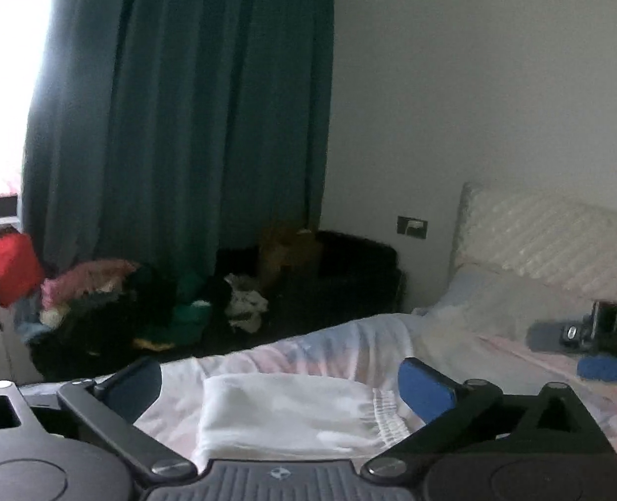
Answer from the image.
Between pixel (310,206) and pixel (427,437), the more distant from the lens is pixel (310,206).
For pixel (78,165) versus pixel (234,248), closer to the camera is pixel (78,165).
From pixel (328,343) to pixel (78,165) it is 1.23 metres.
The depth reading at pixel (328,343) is 0.89 metres.
